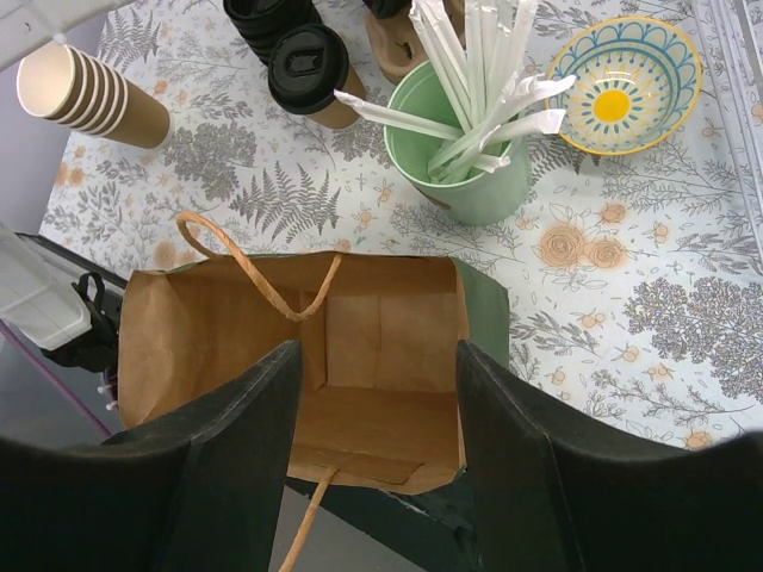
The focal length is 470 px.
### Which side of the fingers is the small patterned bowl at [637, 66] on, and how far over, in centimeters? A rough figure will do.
Looks like 24 cm to the right.

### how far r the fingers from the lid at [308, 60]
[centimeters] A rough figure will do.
I'd put it at 40 cm.

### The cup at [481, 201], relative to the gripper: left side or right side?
Right for the cup at [481, 201].

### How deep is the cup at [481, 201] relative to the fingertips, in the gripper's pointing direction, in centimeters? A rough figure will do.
Approximately 23 cm.

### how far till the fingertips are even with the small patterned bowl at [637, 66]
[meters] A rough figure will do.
Approximately 0.36 m.

